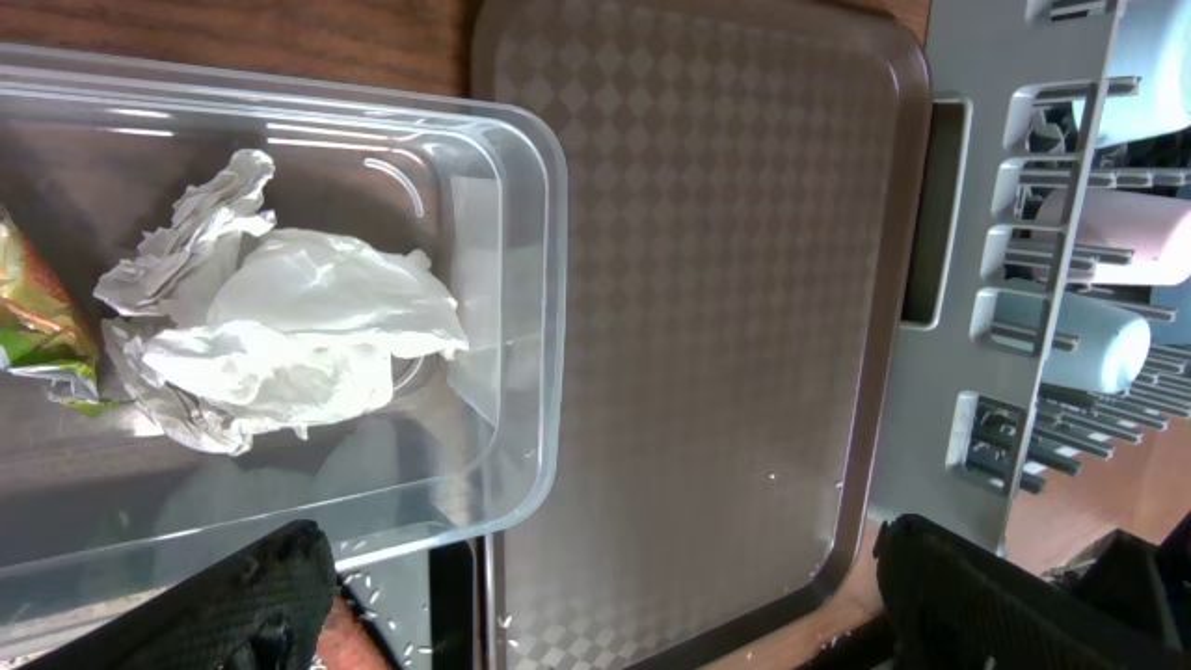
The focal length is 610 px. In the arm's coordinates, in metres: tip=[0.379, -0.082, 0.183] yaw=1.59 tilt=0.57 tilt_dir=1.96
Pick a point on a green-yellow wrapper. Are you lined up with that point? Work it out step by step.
Green-yellow wrapper: pixel (47, 341)
Going straight down, the gripper lands at: (398, 348)
Error right in the image ≈ -0.093 m
Error up in the image ≈ 0.012 m
Image right, in the arm's axes = (cos(yaw), sin(yaw)) = (cos(1.59), sin(1.59)) = (-0.019, 1.000)
Image up, in the arm's axes = (-sin(yaw), cos(yaw)) = (-1.000, -0.019)
Move = error right × image right + error up × image up = -0.093 × (-0.019, 1.000) + 0.012 × (-1.000, -0.019) = (-0.010, -0.093) m
New position = tip + move = (0.379, -0.082) + (-0.010, -0.093) = (0.369, -0.175) m
Length of the move = √((-0.010)² + (-0.093)²) = 0.094 m
Lined up (within 0.02 m)? 0.094 ≥ 0.02, so no
